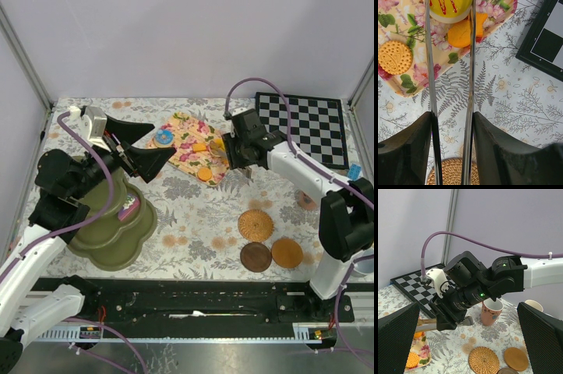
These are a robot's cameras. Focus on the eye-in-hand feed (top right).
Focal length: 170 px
### Would the tool's pointing direction hit within 4 centimetres of the round biscuit at column 395, row 57? Write 1 for yes and 0 for no.
0

### How far does the TCP still need to travel forward to reach the level of the round biscuit at column 395, row 57? Roughly is fine.
about 11 centimetres

